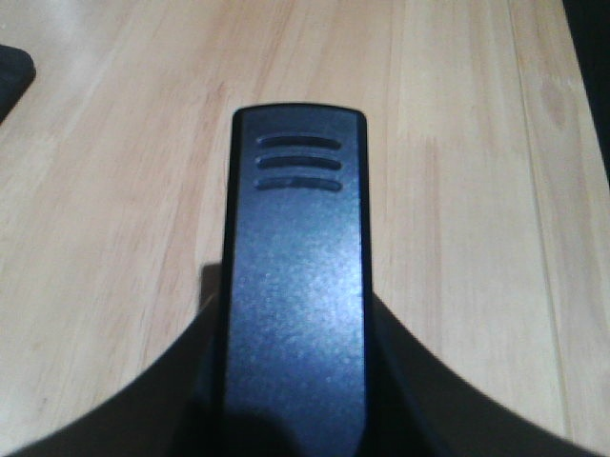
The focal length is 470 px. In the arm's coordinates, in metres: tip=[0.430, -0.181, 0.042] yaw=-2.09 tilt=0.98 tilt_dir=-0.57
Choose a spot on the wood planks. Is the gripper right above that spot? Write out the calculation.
Wood planks: at (458, 190)
Spot straight below the gripper: (294, 325)
Offset right in the image ~ 0.085 m
Offset up in the image ~ 0.089 m
Image right, in the arm's axes = (cos(yaw), sin(yaw)) = (cos(-2.09), sin(-2.09)) = (-0.496, -0.868)
Image up, in the arm's axes = (-sin(yaw), cos(yaw)) = (0.868, -0.496)
Move = offset right * image right + offset up * image up = 0.085 * (-0.496, -0.868) + 0.089 * (0.868, -0.496) = (0.035, -0.118) m
Target = tip + move = (0.430, -0.181) + (0.035, -0.118) = (0.465, -0.299) m
Distance to move = sqrt(0.035**2 + (-0.118)**2) = 0.123 m
Lined up (within 0.02 m)? 0.123 >= 0.02, so no
